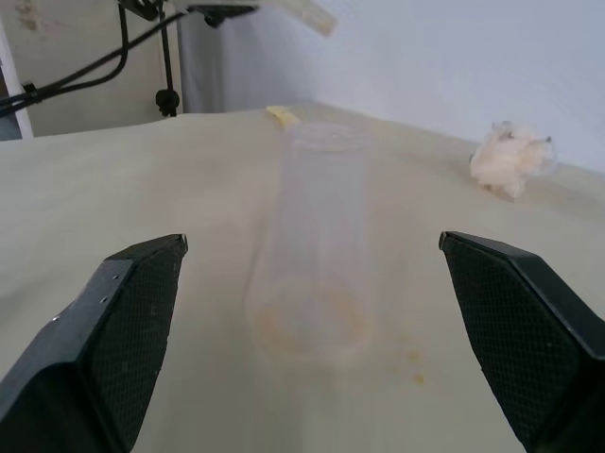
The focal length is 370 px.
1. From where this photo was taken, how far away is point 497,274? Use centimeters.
7.6
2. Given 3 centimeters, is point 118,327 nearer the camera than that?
No
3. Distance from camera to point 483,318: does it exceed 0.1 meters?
No
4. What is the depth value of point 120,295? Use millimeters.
65
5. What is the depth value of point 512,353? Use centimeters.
7.1
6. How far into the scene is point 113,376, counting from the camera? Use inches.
2.4
